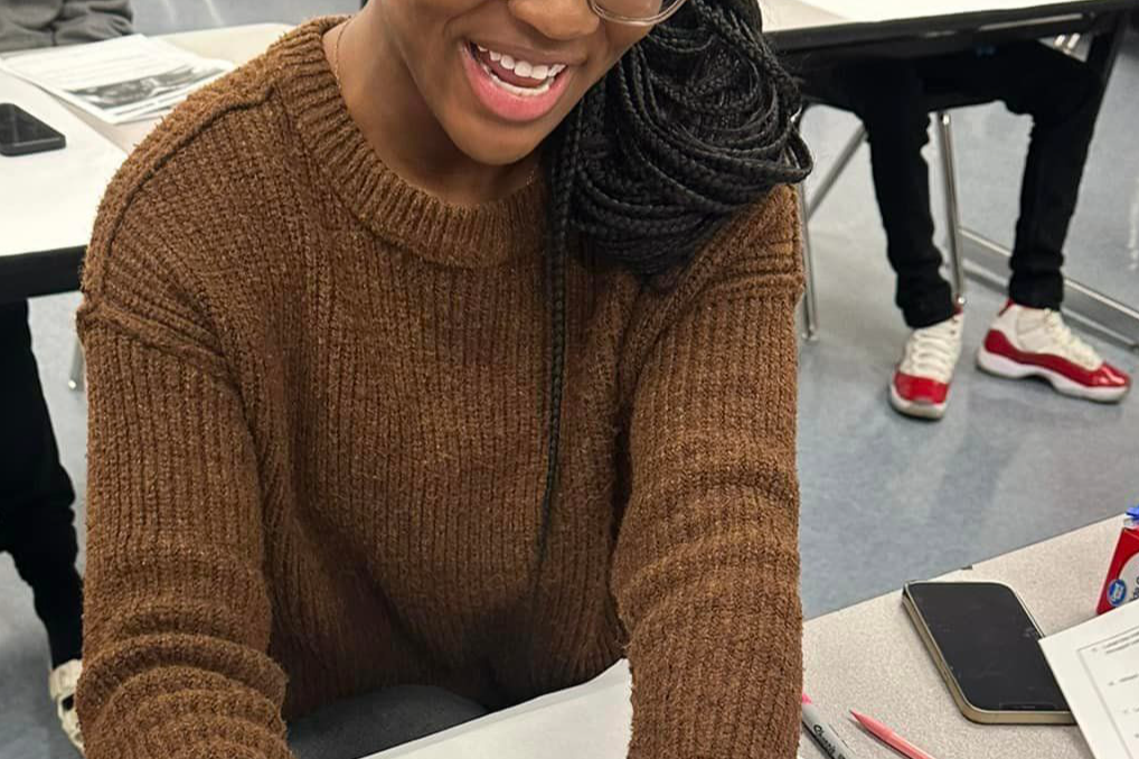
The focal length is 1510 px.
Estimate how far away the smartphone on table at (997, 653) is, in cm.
109.1
